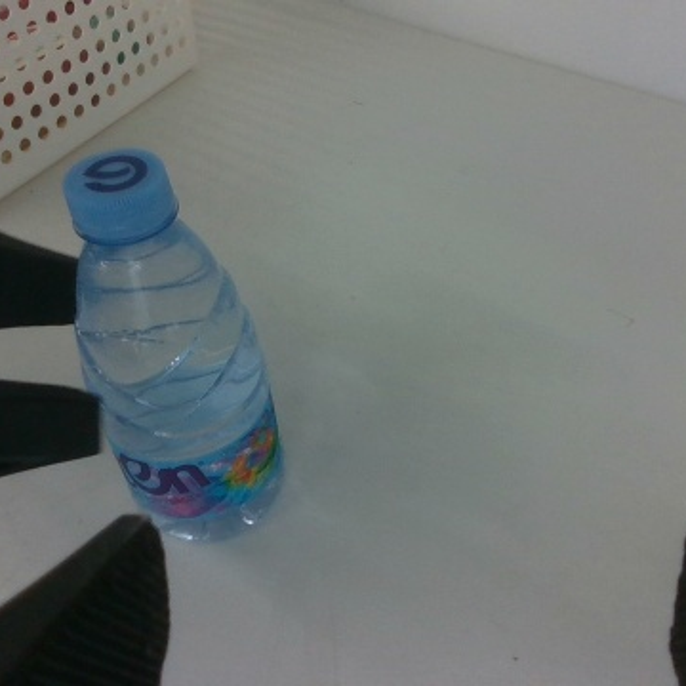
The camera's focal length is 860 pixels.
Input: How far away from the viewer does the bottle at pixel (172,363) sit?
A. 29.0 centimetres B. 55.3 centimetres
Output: A.
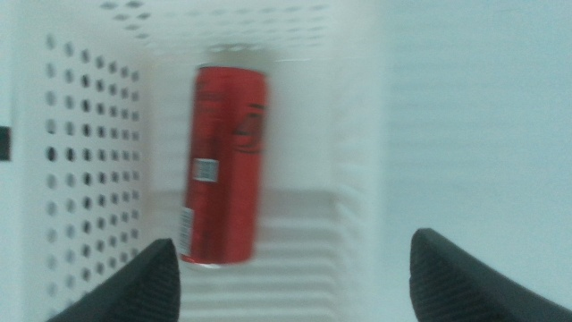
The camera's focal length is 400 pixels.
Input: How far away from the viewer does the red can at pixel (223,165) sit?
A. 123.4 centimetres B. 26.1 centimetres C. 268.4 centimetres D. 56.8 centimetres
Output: B.
